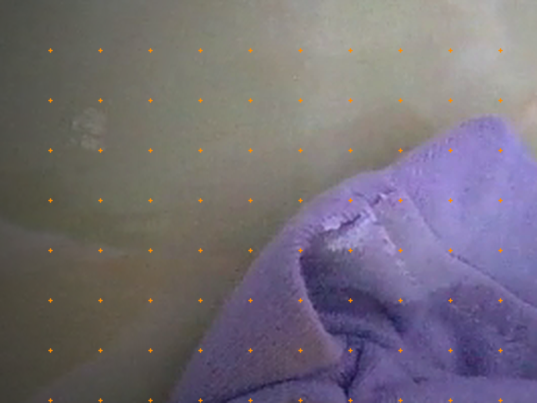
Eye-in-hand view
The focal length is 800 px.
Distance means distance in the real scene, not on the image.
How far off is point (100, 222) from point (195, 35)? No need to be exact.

Straight line: 2 cm.

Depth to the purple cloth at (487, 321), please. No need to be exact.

The camera is 11 cm from the purple cloth at (487, 321).

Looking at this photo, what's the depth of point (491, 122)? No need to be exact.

Close to 10 cm.

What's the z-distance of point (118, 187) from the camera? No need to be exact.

Point (118, 187) sits about 8 cm away.

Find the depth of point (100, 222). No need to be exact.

I'd say 8 cm.

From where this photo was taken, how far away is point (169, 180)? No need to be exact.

About 9 cm from the camera.

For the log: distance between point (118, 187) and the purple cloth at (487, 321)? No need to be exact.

Around 5 cm.

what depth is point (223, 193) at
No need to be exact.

It's 9 cm away.

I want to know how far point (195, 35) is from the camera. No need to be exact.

Maybe 8 cm.

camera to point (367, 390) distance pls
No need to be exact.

It's 9 cm away.

